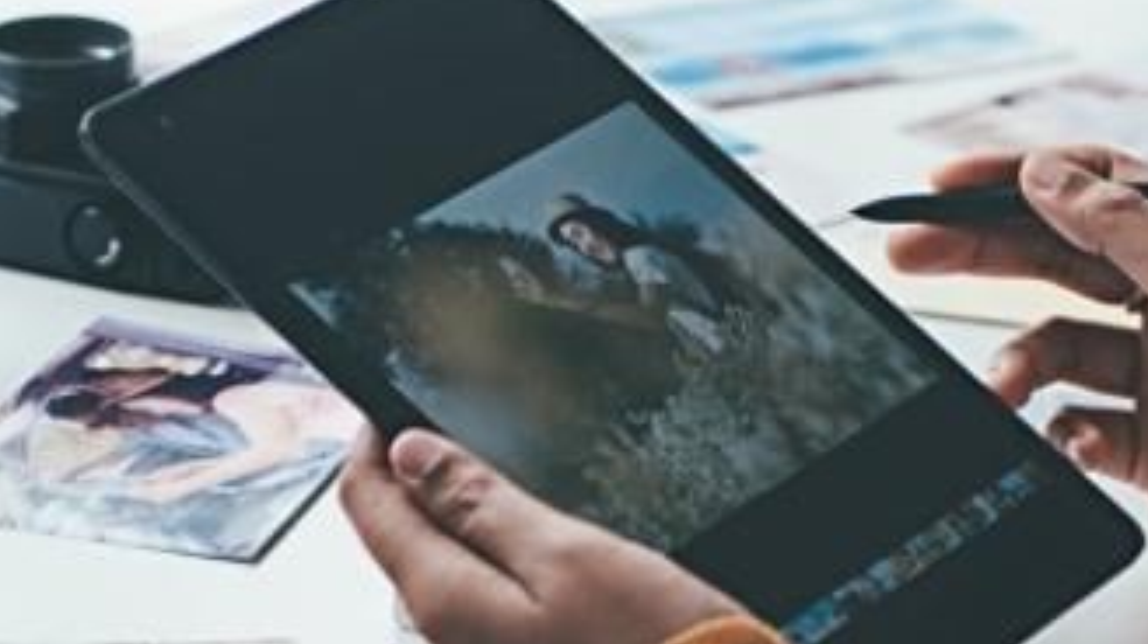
<question>How long is the tablet at (610, 316) at its longest point in meters? Number only.</question>
<answer>0.24</answer>
<question>Identify the one closer to the camera: the tablet at (610, 316) or the vintage camera at (29, 166).</question>
<answer>tablet</answer>
